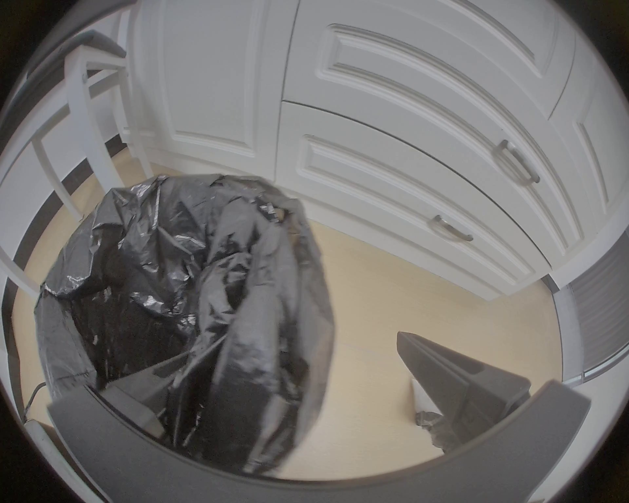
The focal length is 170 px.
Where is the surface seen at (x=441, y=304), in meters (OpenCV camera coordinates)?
(0.351, 0.144, 0.388)

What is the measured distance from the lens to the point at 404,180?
271 mm

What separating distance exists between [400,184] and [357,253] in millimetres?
196

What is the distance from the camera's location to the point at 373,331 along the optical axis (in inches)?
12.68

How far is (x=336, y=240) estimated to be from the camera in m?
0.427

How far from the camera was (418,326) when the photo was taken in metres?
0.343

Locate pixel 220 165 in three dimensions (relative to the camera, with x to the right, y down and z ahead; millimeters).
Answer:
(-242, -224, 381)

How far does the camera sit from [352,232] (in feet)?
1.390

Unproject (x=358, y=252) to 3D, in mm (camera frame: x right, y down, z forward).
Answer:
(113, 3, 421)

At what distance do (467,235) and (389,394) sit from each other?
36.3cm

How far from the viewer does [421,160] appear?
0.230 meters

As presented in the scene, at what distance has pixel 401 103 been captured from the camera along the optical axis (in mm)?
177

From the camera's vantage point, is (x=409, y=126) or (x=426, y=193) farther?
(x=426, y=193)

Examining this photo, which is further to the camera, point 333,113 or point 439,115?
point 333,113

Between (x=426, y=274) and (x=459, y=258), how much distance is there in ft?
0.351

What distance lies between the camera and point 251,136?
29.5 centimetres

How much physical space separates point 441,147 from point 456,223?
16.7 centimetres

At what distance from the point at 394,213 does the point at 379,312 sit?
21.6 cm

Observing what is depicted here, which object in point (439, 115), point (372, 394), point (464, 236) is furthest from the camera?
point (464, 236)

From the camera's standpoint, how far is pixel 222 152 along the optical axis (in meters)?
0.343

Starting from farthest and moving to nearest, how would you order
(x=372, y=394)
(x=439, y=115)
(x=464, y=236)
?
(x=464, y=236) → (x=372, y=394) → (x=439, y=115)

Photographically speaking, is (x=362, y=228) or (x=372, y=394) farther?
(x=362, y=228)

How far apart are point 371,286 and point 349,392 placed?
0.749 feet
